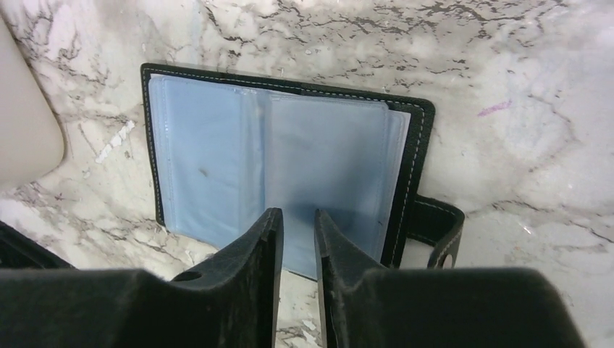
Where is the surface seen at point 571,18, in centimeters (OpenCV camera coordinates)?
(8.4, -5.0, 9.9)

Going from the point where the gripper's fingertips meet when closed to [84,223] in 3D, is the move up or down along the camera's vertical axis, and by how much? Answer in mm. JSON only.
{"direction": "down", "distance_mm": 22}

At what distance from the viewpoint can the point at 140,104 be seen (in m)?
0.193

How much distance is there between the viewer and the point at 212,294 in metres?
0.053

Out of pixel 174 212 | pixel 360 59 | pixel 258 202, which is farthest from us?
pixel 174 212

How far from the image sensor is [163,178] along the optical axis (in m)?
0.189

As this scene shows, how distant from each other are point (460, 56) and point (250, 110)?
0.303ft

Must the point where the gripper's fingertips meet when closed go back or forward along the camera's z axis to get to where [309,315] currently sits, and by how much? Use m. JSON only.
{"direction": "forward", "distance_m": 0.039}

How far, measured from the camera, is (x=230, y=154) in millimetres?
164

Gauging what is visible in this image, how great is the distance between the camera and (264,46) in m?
0.146

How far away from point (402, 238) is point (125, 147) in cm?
18.7

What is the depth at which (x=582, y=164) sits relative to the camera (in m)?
0.109

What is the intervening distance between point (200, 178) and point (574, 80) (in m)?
0.170

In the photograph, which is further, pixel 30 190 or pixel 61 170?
pixel 30 190

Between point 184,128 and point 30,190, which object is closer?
point 184,128

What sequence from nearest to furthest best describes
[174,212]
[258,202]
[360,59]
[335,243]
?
[335,243] → [360,59] → [258,202] → [174,212]

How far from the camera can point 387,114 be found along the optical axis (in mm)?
127

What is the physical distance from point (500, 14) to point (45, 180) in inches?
13.54

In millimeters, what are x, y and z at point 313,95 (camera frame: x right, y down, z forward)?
(2, -36, 139)

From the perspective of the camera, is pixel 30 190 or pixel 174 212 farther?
pixel 30 190

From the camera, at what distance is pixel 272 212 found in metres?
0.139

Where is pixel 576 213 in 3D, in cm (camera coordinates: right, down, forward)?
(9.9, 1.4, 11.5)

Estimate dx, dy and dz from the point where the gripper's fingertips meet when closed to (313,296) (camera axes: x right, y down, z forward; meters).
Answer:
(0.008, 0.051, 0.033)

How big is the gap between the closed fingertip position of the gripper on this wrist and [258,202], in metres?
0.029

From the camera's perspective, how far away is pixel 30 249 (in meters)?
0.320

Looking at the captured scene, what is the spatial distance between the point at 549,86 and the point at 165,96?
0.562ft

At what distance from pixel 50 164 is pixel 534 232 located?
0.313 meters
